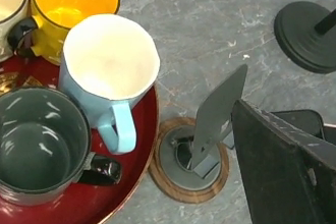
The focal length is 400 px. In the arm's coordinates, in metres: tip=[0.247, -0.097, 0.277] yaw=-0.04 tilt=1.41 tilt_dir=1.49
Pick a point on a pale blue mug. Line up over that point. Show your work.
Pale blue mug: pixel (108, 60)
Spot straight below the gripper: (57, 219)
Gap right in the picture ≈ 0.025 m
Gap up in the picture ≈ 0.112 m
Picture right, in the arm's axes = (cos(yaw), sin(yaw)) = (cos(-0.04), sin(-0.04)) = (0.999, -0.040)
Picture up, in the arm's axes = (-sin(yaw), cos(yaw)) = (0.040, 0.999)
Move = gap right · picture right + gap up · picture up = 0.025 · (0.999, -0.040) + 0.112 · (0.040, 0.999) = (0.029, 0.111) m
Target = tip + move = (0.247, -0.097) + (0.029, 0.111) = (0.276, 0.014) m
Distance to move = √(0.029² + 0.111²) = 0.115 m
Lined up to begin with (within 0.02 m)? 0.115 ≥ 0.02, so no
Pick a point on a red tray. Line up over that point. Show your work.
Red tray: pixel (85, 223)
Spot straight below the gripper: (57, 219)
Gap right in the picture ≈ 0.024 m
Gap up in the picture ≈ -0.004 m
Picture right, in the arm's axes = (cos(yaw), sin(yaw)) = (cos(-0.04), sin(-0.04)) = (0.999, -0.040)
Picture up, in the arm's axes = (-sin(yaw), cos(yaw)) = (0.040, 0.999)
Move = gap right · picture right + gap up · picture up = 0.024 · (0.999, -0.040) + (-0.004) · (0.040, 0.999) = (0.024, -0.005) m
Target = tip + move = (0.247, -0.097) + (0.024, -0.005) = (0.271, -0.102) m
Distance to move = √(0.024² + (-0.005)²) = 0.025 m
Lined up to begin with (within 0.02 m)? 0.025 ≥ 0.02, so no
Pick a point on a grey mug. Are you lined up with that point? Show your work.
Grey mug: pixel (38, 141)
Spot straight below the gripper: (57, 219)
Gap right in the picture ≈ -0.026 m
Gap up in the picture ≈ 0.071 m
Picture right, in the arm's axes = (cos(yaw), sin(yaw)) = (cos(-0.04), sin(-0.04)) = (0.999, -0.040)
Picture up, in the arm's axes = (-sin(yaw), cos(yaw)) = (0.040, 0.999)
Move = gap right · picture right + gap up · picture up = -0.026 · (0.999, -0.040) + 0.071 · (0.040, 0.999) = (-0.023, 0.072) m
Target = tip + move = (0.247, -0.097) + (-0.023, 0.072) = (0.224, -0.025) m
Distance to move = √((-0.023)² + 0.072²) = 0.076 m
Lined up (within 0.02 m)? 0.076 ≥ 0.02, so no
